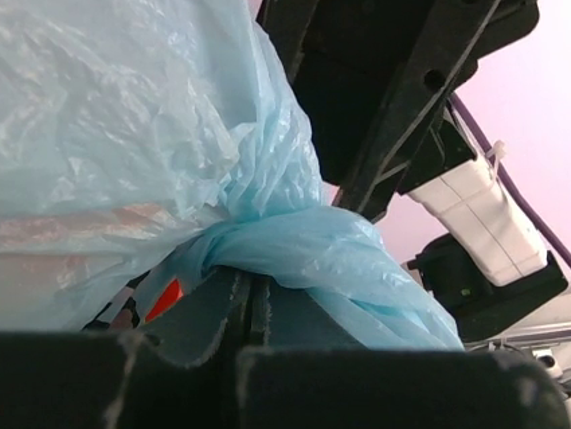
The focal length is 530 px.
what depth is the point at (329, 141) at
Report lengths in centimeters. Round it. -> 19 centimeters.
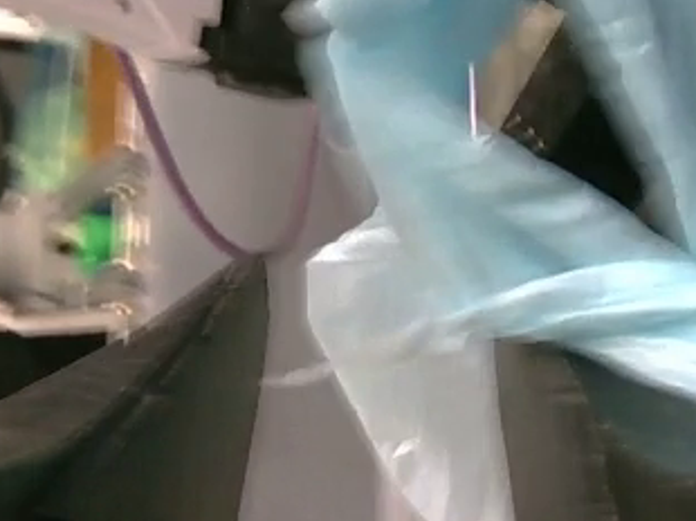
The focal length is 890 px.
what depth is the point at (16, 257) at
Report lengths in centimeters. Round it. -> 110 centimeters.
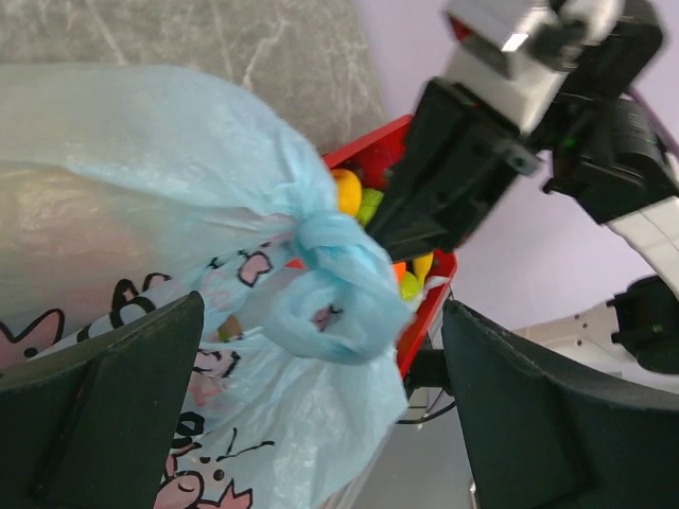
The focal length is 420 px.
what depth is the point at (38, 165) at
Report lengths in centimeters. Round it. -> 18 centimeters.
